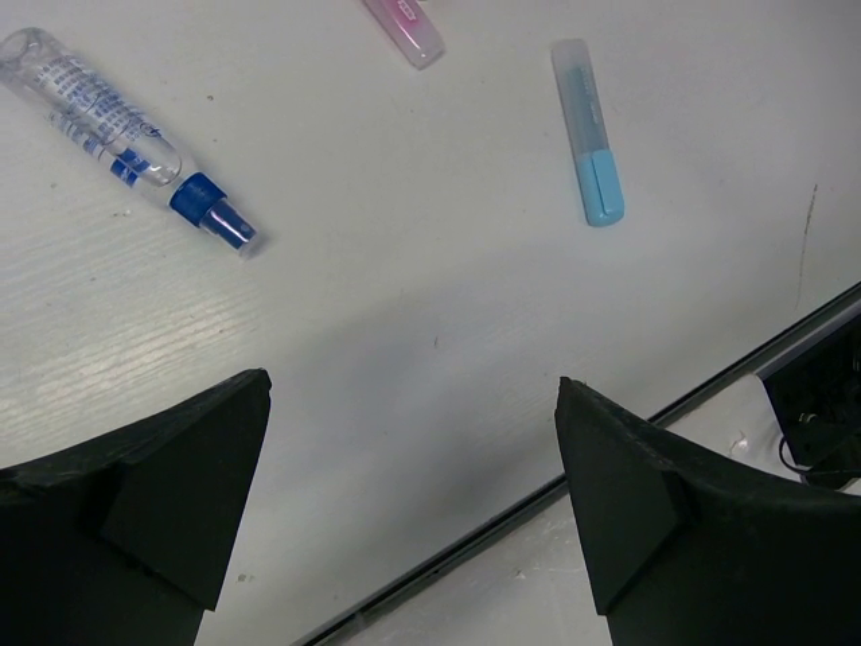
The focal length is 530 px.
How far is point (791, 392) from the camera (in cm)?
37.0
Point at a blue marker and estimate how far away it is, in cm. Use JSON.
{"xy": [572, 63], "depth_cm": 34.0}
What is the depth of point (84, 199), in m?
0.256
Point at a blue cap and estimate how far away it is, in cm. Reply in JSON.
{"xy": [596, 167], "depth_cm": 33.0}
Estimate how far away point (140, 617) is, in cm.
8.7
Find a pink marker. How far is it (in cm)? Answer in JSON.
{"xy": [401, 19], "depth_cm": 29.7}
